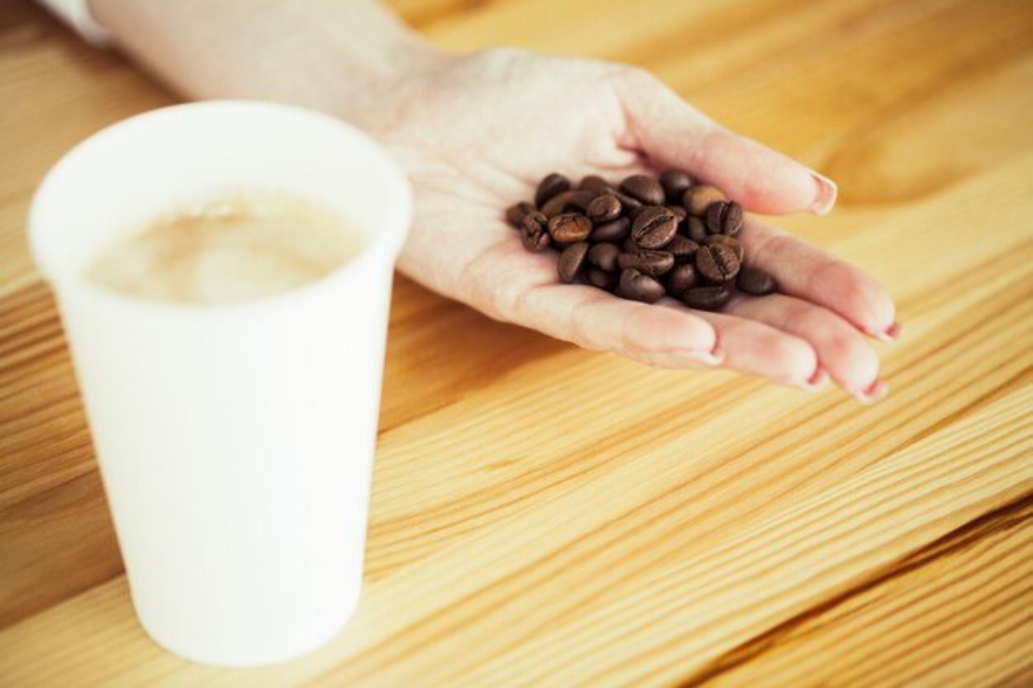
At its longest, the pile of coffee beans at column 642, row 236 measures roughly 8.2 centimetres.
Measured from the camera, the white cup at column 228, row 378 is 37.2 centimetres away.
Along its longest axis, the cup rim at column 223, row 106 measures 8.7 centimetres.
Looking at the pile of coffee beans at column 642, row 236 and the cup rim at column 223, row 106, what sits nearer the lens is the cup rim.
